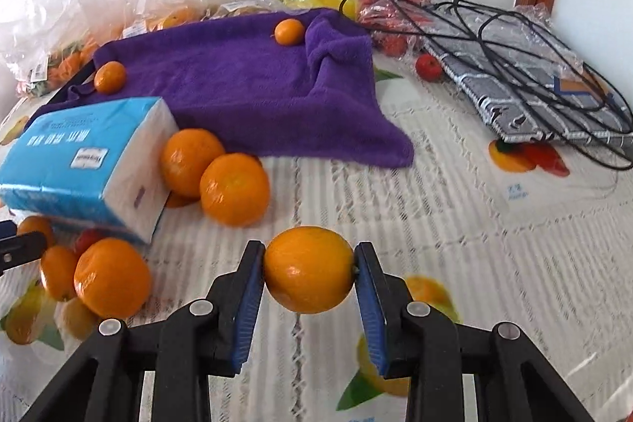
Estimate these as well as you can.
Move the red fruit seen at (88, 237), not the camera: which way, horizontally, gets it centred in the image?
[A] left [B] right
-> [B]
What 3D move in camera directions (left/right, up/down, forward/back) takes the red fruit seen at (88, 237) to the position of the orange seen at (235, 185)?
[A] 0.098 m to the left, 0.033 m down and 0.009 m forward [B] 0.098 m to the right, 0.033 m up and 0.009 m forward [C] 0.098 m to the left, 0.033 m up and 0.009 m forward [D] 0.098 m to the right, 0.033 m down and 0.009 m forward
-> [B]
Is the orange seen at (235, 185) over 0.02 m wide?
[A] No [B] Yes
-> [B]
